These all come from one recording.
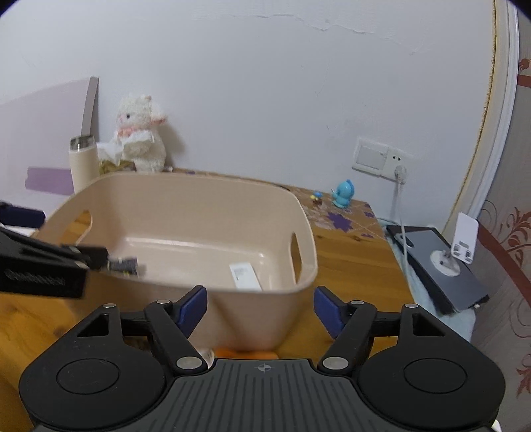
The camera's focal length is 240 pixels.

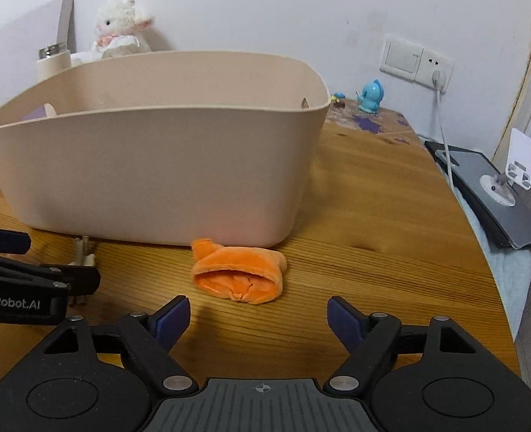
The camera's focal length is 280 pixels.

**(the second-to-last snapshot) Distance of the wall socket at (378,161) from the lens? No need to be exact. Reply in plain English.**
Roughly 24 inches.

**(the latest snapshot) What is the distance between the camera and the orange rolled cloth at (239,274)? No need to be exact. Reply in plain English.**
7 inches, roughly.

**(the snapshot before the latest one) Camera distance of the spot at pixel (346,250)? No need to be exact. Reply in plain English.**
18 inches or so.

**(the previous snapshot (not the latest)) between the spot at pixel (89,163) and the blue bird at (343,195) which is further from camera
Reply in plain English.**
the blue bird at (343,195)

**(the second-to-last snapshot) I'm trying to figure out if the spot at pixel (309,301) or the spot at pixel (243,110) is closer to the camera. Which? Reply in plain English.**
It looks like the spot at pixel (309,301) is nearer.

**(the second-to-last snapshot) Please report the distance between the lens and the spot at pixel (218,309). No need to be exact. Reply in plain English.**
It's roughly 7 inches from the lens.

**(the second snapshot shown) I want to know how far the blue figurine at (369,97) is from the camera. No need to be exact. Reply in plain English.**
Roughly 20 inches.

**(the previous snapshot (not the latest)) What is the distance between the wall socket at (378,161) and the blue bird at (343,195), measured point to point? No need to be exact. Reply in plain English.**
They're about 6 inches apart.

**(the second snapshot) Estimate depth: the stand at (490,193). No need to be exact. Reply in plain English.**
17 inches from the camera.

